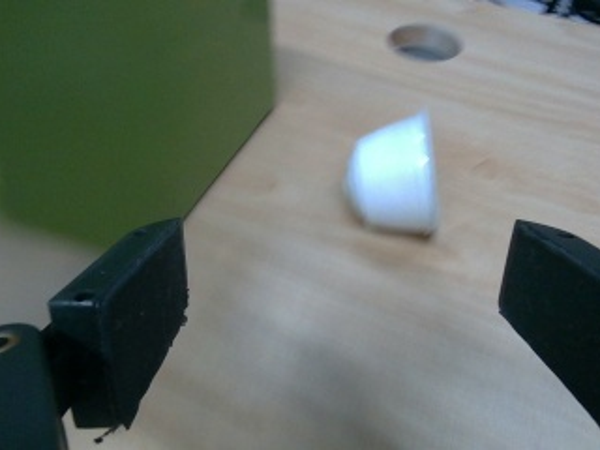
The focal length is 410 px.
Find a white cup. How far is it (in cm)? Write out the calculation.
Pixel: (392, 184)
Edge pixels: (385, 127), (394, 230)
Span in pixels = sqrt((394 - 385)**2 + (230 - 127)**2) = 103 px
Actual span ~ 4.3 cm
Distance from the camera = focal length * actual span / span in pixels = 410 * 4.3 / 103 = 17.1 cm
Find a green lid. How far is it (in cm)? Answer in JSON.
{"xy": [120, 104], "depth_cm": 12.4}
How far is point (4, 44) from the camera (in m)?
0.087
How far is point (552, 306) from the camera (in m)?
0.079
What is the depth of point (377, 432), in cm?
13.1
